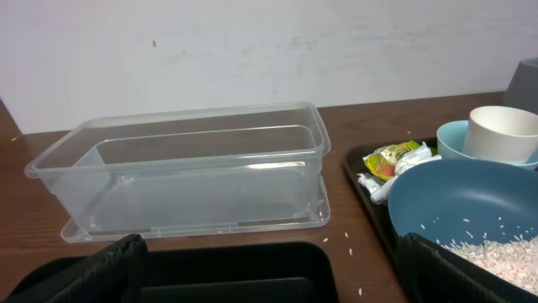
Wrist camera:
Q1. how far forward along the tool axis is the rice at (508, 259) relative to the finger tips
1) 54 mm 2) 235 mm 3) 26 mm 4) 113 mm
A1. 4) 113 mm

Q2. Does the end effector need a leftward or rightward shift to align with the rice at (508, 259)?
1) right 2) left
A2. 1) right

